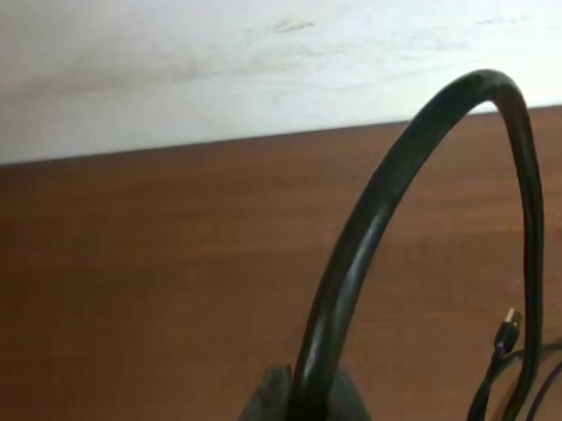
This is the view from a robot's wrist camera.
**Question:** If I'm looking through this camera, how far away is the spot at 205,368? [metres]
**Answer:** 0.571 metres.

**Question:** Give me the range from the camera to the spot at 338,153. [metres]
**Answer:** Depth: 0.647 metres.

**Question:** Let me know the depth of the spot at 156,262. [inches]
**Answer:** 25.1 inches from the camera.

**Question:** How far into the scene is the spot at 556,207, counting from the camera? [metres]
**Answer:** The camera is 0.558 metres from the spot at 556,207.

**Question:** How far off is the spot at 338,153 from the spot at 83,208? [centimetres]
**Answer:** Around 32.4 centimetres, point to point.

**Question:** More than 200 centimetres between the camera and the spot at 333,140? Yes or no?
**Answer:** No

